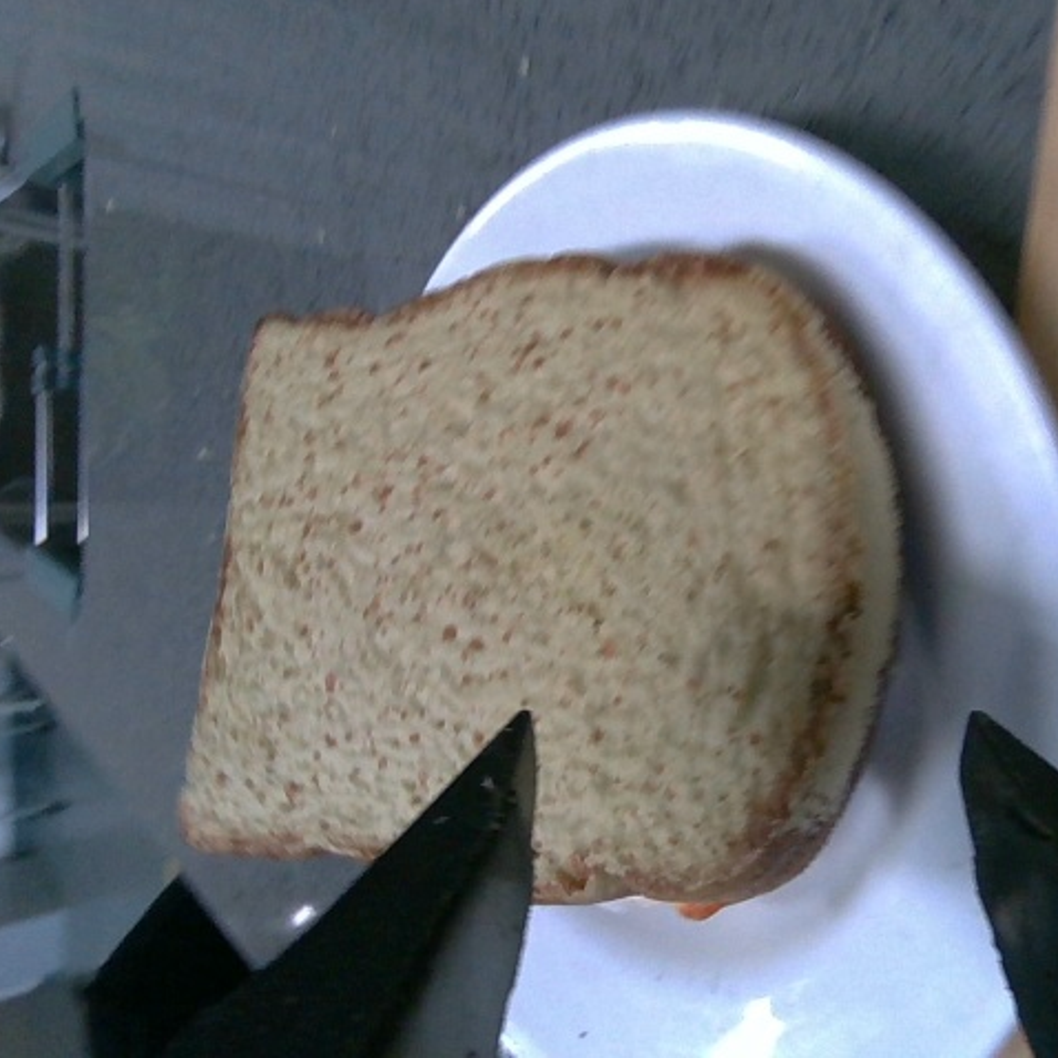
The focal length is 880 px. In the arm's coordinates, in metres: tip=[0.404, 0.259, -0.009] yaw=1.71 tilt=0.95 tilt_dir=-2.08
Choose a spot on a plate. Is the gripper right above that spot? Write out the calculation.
Plate: at (870, 957)
Spot straight below the gripper: (817, 716)
Error right in the image ≈ -0.006 m, ignoring height (the point only appears right of the landing spot because of the viewpoint)
Error up in the image ≈ -0.040 m
Image right, in the arm's axes = (cos(yaw), sin(yaw)) = (cos(1.71), sin(1.71)) = (-0.139, 0.990)
Image up, in the arm's axes = (-sin(yaw), cos(yaw)) = (-0.990, -0.139)
Move = error right * image right + error up * image up = -0.006 * (-0.139, 0.990) + (-0.040) * (-0.990, -0.139) = (0.040, 0.000) m
Goal = tip + move = (0.404, 0.259) + (0.040, 0.000) = (0.444, 0.259) m
Distance to move = sqrt(0.040^2 + 0.000^2) = 0.040 m
Lined up (within 0.02 m)? 0.040 >= 0.02, so no
